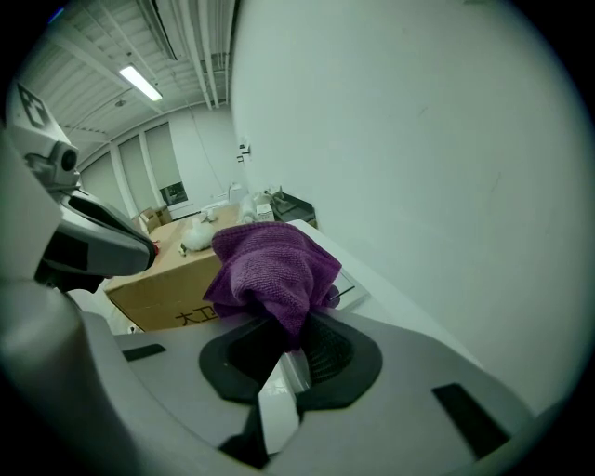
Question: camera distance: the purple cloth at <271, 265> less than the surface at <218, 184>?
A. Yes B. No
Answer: A

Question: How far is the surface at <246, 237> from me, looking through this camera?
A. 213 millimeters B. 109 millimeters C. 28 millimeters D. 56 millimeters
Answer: B

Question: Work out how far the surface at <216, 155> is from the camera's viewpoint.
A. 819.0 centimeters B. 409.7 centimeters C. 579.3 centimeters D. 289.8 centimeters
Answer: D

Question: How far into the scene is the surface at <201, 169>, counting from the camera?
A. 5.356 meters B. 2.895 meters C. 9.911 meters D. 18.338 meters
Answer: B

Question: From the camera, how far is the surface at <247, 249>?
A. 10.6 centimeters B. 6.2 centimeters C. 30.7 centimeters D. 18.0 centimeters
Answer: A

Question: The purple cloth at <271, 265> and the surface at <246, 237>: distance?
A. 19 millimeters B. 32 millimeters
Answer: B

